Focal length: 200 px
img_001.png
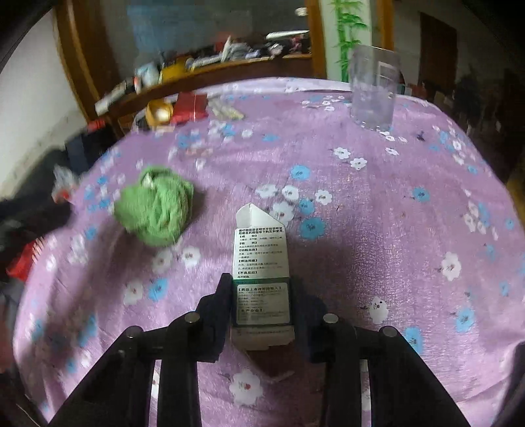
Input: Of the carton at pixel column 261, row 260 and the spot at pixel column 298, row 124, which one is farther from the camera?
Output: The spot at pixel column 298, row 124.
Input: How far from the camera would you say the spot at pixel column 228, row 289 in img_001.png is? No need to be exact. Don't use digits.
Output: Four inches.
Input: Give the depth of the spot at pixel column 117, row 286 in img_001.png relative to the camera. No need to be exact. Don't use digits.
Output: Six inches.
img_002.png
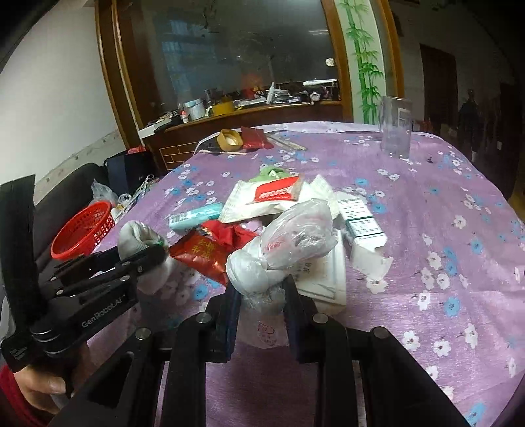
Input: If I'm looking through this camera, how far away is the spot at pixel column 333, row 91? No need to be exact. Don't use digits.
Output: Twenty-seven inches.
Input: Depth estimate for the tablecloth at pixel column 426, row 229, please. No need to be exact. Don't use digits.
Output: Eight inches.
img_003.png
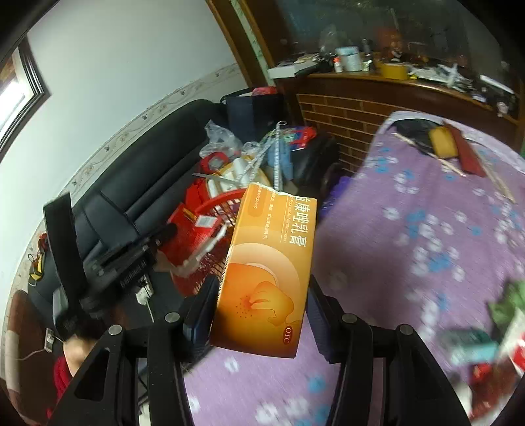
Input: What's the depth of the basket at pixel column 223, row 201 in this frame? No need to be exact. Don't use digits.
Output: Fourteen inches.
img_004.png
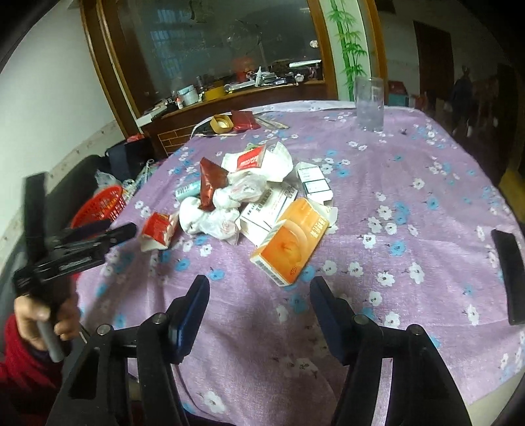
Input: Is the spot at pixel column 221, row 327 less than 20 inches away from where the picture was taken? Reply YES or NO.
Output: YES.
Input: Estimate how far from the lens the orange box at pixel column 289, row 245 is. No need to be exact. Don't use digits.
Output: Eight inches.
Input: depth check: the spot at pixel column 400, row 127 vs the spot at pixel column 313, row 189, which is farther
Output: The spot at pixel column 400, row 127.
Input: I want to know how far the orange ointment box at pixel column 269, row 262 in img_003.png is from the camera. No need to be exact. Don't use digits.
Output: Four inches.
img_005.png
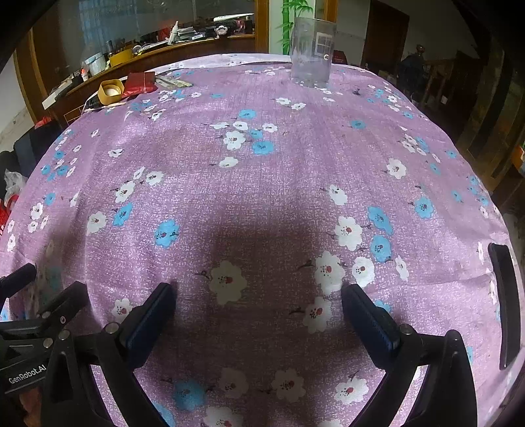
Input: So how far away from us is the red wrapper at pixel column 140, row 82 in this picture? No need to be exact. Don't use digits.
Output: Thirteen inches.
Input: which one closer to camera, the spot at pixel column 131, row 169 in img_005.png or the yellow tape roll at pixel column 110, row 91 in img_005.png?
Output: The spot at pixel column 131, row 169 in img_005.png.
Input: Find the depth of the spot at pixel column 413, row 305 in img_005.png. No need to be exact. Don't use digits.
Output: Four inches.
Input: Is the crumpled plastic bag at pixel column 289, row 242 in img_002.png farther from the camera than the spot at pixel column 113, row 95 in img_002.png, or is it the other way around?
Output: The spot at pixel column 113, row 95 in img_002.png.
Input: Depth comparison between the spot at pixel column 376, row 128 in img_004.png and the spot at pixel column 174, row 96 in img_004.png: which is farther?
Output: The spot at pixel column 174, row 96 in img_004.png.
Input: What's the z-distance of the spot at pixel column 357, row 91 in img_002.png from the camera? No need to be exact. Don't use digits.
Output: Twenty-nine inches.
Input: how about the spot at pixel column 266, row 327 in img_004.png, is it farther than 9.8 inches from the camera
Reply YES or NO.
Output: NO.
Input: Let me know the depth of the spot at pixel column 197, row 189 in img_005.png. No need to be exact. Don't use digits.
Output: Six inches.
